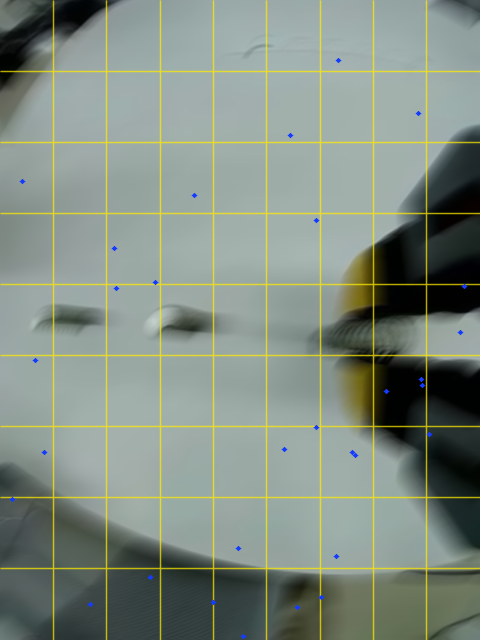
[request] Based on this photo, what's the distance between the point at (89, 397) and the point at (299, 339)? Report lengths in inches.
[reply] Around 7.7 in
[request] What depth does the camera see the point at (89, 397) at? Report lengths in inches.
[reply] Around 9.1 in
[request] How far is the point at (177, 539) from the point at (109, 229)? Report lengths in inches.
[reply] Around 12.1 in
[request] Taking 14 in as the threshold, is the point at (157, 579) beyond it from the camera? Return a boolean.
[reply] False
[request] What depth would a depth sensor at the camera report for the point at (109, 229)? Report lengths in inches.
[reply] Around 9.4 in
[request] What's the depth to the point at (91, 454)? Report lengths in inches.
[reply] Around 8.9 in
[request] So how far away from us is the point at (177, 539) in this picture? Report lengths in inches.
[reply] Around 8.0 in
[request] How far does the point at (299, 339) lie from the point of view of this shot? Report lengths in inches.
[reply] Around 7.9 in
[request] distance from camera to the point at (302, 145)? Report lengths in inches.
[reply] Around 8.3 in
